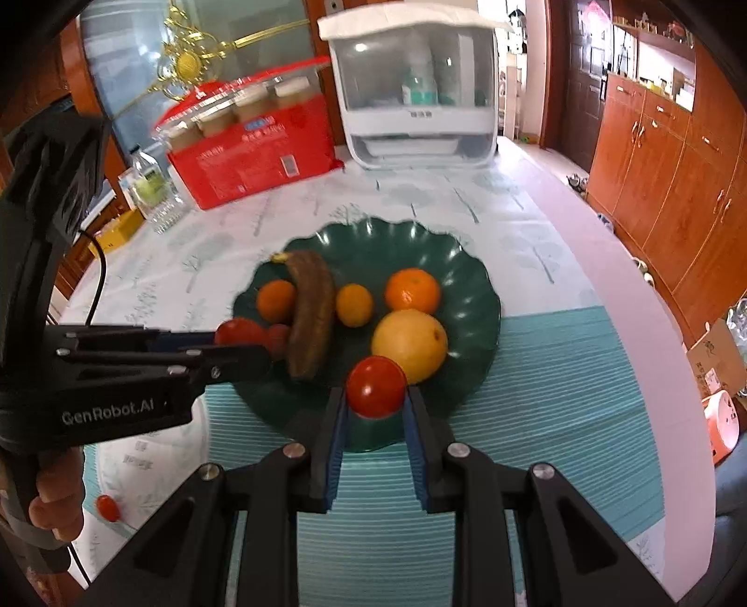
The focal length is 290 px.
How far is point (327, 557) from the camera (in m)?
0.144
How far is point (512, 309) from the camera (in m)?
0.244
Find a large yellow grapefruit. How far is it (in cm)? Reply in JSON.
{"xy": [411, 338], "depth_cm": 18.2}
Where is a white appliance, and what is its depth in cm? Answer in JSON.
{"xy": [416, 104], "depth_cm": 33.3}
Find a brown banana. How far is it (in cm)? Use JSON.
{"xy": [309, 338], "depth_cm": 20.9}
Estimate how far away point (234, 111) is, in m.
0.324
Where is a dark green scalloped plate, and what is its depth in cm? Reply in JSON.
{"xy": [367, 251], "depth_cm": 29.4}
